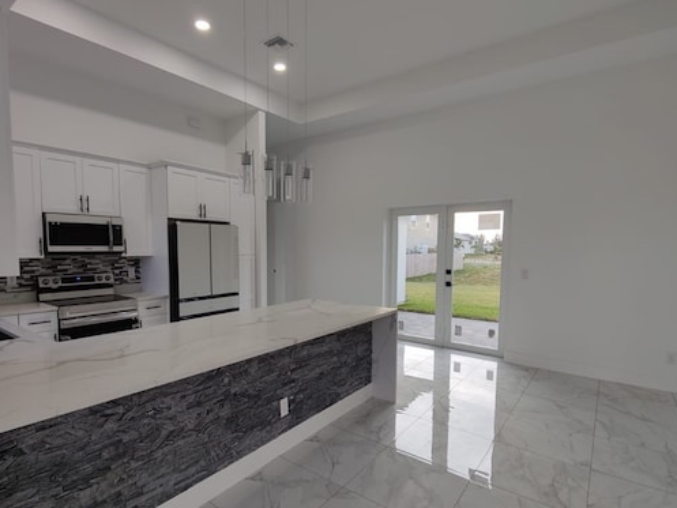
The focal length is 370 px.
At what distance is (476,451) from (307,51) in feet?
12.9

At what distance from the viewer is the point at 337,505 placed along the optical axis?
6.40 ft

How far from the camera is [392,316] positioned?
325 centimetres

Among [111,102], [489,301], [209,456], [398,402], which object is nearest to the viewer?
[209,456]

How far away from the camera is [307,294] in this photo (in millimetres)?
6189

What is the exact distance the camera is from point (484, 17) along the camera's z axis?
344 cm

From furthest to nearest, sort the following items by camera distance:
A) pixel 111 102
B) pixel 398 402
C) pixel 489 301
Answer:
pixel 489 301, pixel 111 102, pixel 398 402

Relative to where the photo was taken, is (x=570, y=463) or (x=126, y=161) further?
(x=126, y=161)

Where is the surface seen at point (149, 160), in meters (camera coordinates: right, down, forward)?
(-2.31, -1.13, 4.30)

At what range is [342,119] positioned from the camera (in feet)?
17.0

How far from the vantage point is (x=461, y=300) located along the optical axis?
4963mm

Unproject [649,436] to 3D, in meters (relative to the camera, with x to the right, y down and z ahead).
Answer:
(2.28, 1.36, 2.85)

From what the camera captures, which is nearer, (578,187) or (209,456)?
(209,456)

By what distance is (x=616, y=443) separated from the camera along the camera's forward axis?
2.73m

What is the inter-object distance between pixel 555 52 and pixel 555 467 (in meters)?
3.54

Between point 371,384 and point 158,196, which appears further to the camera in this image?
point 158,196

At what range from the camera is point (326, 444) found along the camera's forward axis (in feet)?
8.40

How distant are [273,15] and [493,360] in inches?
174

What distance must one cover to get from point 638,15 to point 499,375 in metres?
3.49

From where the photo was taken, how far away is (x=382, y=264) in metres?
5.41

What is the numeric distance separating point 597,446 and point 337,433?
72.5 inches

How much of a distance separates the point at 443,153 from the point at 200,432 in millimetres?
4312

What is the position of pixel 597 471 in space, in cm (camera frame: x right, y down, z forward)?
(161, 138, 238)
